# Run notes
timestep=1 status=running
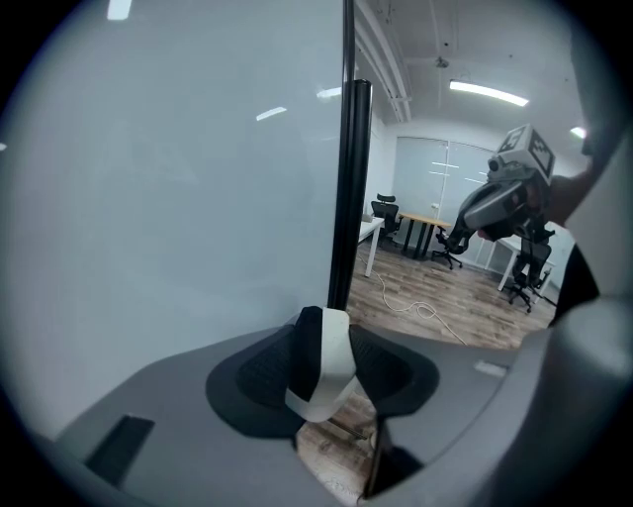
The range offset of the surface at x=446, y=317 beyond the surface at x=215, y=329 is 46.3 in.
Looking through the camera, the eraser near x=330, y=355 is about 3.3 in away.
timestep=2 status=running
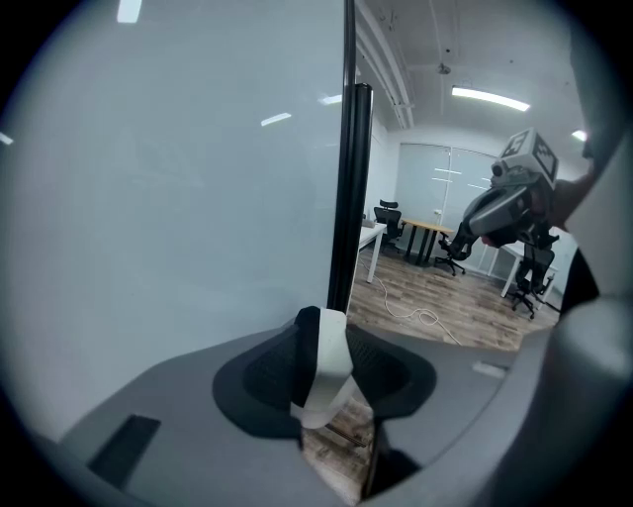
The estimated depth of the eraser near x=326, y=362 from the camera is 3.3 in.
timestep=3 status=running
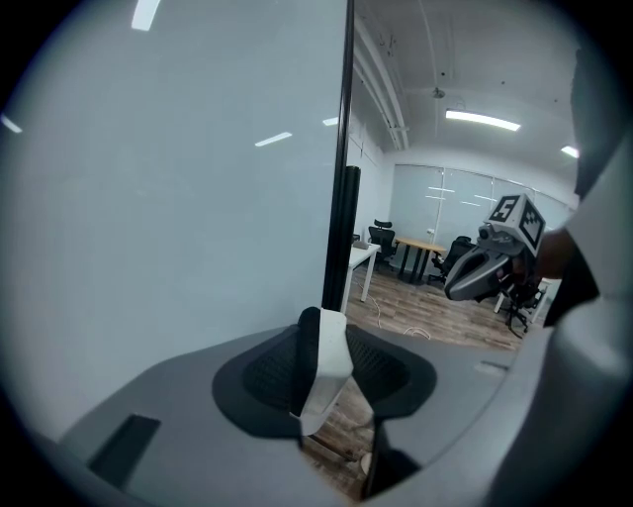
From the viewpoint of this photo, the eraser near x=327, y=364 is 3.2 in away.
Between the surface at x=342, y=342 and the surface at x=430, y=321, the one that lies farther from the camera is the surface at x=430, y=321.
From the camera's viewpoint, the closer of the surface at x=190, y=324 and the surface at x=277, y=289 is the surface at x=190, y=324.
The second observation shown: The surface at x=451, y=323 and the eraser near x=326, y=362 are 75.8 in apart.
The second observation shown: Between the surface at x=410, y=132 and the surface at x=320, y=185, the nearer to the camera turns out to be the surface at x=320, y=185.
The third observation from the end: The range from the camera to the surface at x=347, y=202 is 5.6 in.
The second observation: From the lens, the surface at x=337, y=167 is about 4.5 in away.
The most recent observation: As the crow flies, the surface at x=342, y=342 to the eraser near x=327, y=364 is 0.8 in.
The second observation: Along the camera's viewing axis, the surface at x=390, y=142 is 99.1 in out.
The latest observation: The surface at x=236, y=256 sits 3.2 in from the camera.
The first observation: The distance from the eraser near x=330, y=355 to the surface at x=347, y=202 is 5.2 in.
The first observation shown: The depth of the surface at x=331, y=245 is 5.8 in.
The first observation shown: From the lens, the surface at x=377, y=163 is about 100.0 in away.
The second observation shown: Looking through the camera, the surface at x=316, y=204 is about 4.1 in away.
